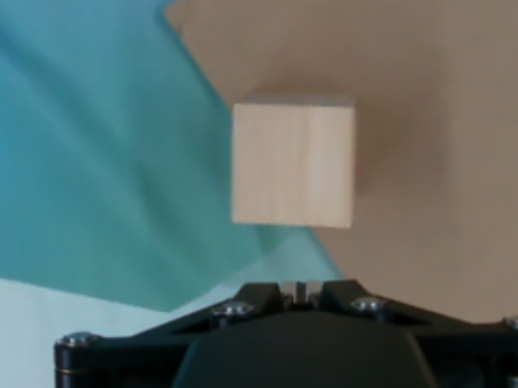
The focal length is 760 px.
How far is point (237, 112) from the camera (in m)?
0.368
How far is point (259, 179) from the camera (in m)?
0.370
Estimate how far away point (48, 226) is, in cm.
44.5
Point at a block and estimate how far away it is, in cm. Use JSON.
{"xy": [294, 130], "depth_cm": 36.7}
